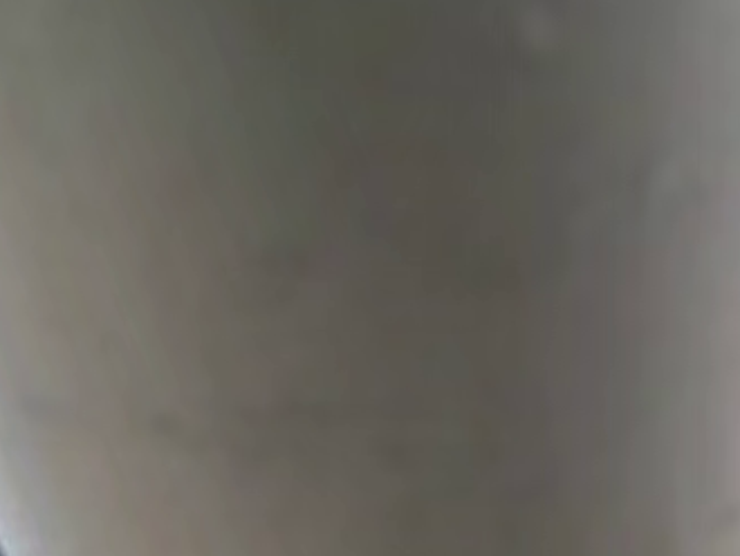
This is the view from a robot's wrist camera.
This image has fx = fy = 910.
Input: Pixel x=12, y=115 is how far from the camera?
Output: roughly 4.7 cm
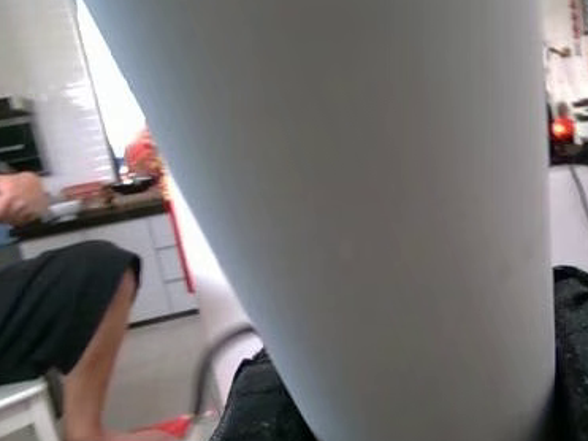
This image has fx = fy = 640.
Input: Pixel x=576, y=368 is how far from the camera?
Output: roughly 6.7 cm
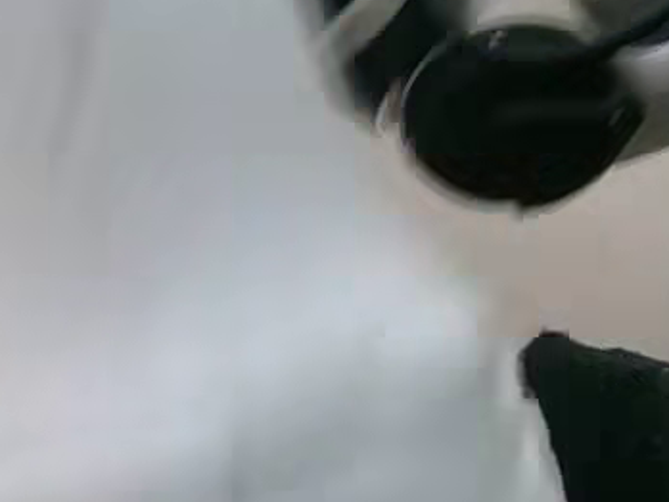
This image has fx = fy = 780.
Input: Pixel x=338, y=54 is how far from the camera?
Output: roughly 24.6 cm
